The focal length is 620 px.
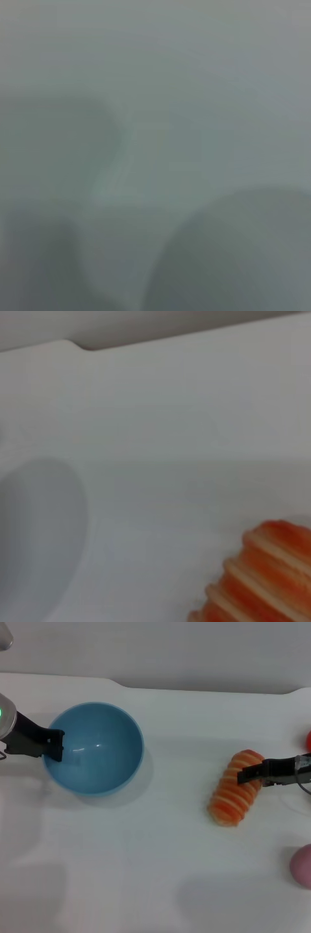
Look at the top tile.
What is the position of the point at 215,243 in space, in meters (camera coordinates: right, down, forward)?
(0.027, 0.041, 0.288)

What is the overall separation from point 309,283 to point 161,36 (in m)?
0.142

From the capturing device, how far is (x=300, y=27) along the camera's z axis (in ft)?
1.167

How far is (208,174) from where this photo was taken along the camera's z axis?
301mm

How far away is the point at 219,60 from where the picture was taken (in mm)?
329

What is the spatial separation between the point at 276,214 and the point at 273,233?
0.034 feet

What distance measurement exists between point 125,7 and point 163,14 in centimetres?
2.1

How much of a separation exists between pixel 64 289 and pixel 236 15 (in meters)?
0.179

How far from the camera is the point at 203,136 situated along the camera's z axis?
30.8 cm

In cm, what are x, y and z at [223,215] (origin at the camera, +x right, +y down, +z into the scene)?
(3.2, 2.8, 29.5)

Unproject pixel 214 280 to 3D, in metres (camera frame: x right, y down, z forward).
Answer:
(0.026, 0.056, 0.281)

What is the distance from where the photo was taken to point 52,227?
0.265m

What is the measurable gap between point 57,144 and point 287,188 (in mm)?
116

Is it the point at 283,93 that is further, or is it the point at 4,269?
the point at 283,93

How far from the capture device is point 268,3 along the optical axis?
0.355m

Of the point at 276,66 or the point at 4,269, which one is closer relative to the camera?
the point at 4,269

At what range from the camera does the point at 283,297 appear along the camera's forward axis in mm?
288

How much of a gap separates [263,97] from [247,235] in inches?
3.02

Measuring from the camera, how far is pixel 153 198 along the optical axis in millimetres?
286

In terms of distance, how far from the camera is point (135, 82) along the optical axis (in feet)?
1.009
